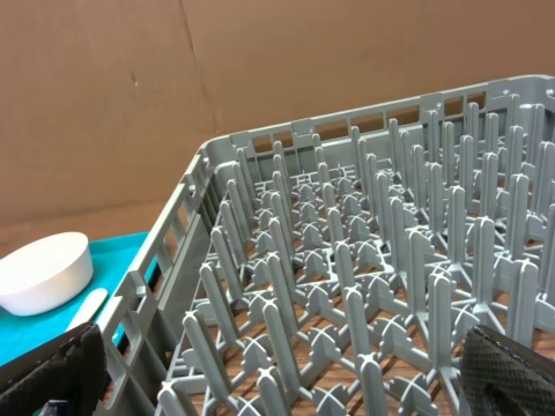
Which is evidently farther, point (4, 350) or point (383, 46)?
point (383, 46)

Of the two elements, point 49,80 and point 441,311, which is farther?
point 49,80

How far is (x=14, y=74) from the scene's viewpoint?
575 mm

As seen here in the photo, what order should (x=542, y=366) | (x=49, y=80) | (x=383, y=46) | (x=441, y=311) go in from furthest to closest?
(x=49, y=80)
(x=383, y=46)
(x=441, y=311)
(x=542, y=366)

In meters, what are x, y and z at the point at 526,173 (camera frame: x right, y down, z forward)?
(0.287, -0.039, 0.425)

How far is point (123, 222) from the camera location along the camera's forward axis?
0.620 meters

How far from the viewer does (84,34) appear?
538mm

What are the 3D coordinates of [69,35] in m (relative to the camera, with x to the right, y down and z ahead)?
(-0.300, -0.250, 0.541)

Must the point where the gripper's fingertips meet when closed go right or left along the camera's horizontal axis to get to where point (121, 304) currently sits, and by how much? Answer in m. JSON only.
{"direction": "left", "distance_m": 0.109}

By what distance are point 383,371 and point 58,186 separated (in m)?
0.637

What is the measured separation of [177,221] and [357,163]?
29.1 cm

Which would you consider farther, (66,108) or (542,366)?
(66,108)

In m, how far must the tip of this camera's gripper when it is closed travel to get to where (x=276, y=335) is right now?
0.158

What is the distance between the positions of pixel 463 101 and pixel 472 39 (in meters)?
0.082

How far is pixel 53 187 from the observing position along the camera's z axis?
2.218 feet

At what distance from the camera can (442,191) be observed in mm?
385

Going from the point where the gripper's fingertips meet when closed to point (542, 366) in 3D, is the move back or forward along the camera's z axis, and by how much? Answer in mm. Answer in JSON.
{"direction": "back", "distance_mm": 26}

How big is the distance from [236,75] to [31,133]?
362 millimetres

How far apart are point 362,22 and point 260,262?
359 millimetres

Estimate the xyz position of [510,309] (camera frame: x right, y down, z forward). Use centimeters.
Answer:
(15.1, 6.5, 23.9)

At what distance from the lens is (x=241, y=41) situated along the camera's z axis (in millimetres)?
530

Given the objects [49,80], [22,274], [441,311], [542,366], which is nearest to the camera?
[542,366]

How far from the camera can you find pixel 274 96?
56.7cm

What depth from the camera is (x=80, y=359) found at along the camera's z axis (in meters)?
0.085

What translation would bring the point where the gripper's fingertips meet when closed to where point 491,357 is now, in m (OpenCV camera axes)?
(0.046, -0.001, -0.013)

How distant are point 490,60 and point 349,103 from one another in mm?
204

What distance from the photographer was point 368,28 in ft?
1.677
